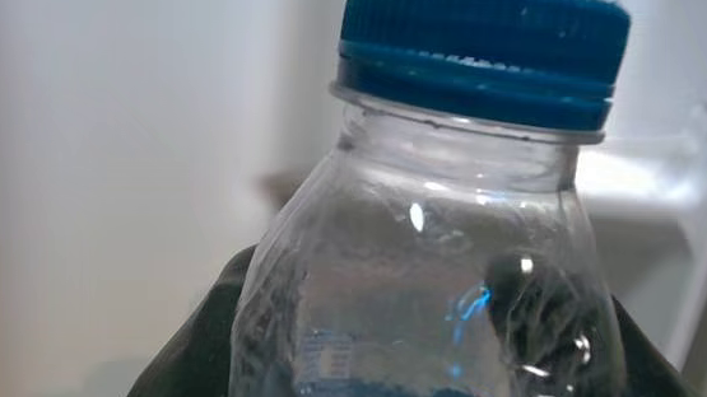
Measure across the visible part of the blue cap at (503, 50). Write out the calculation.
Real size: about 3.5 cm
Edges: (343, 24), (619, 69)
Size in pixels = sqrt((619 - 343)^2 + (69 - 24)^2) = 280 px
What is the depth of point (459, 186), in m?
0.066
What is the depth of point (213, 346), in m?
0.065
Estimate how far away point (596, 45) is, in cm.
6.0
